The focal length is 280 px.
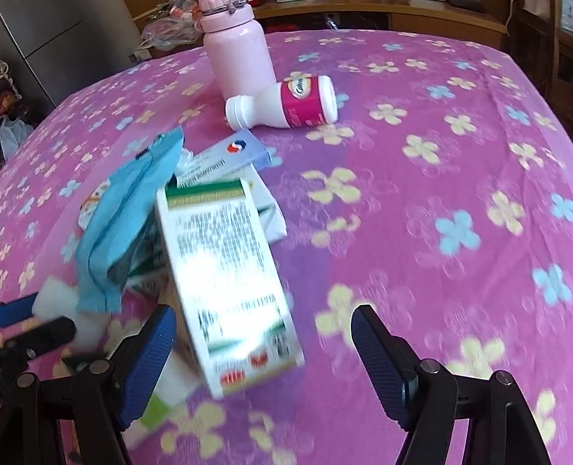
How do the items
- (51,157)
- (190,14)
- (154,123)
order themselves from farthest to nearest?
(190,14) > (51,157) > (154,123)

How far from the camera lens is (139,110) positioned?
16.25 inches

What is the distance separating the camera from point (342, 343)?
0.496 feet

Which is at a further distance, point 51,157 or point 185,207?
point 51,157

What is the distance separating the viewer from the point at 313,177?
0.758 ft

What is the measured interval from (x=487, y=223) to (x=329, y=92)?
176 millimetres

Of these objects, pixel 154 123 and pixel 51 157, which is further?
pixel 51 157

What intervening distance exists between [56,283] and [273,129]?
24.8 cm

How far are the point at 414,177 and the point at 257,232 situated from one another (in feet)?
0.487

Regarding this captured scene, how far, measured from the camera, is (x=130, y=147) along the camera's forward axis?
33.7cm

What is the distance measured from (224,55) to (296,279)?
239 mm

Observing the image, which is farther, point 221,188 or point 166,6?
point 166,6

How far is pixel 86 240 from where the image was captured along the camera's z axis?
13.8 centimetres

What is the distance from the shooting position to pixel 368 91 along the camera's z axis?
0.302 meters

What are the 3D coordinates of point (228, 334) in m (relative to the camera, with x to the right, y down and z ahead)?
(-0.025, 0.046, 0.119)

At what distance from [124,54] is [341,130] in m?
2.210

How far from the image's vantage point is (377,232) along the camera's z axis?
0.190m

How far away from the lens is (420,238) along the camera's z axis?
181 millimetres

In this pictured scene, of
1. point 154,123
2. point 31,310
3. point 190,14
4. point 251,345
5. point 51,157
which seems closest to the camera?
point 251,345

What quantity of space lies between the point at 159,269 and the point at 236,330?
7.7cm

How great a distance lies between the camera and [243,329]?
12.3 centimetres

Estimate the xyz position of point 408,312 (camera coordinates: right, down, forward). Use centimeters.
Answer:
(7.5, 4.8, 15.4)

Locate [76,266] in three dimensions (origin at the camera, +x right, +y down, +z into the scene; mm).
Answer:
(-129, 21, 137)
